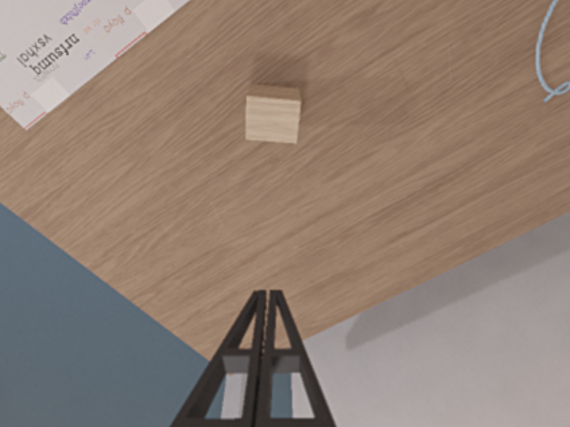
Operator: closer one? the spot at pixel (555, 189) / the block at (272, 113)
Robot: block at (272, 113)
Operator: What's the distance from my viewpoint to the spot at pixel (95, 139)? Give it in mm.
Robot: 371
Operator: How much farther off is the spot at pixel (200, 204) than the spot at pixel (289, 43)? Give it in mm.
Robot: 85
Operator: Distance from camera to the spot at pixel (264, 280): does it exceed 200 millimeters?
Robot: Yes
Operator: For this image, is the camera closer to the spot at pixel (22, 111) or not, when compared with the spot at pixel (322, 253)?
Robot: Yes
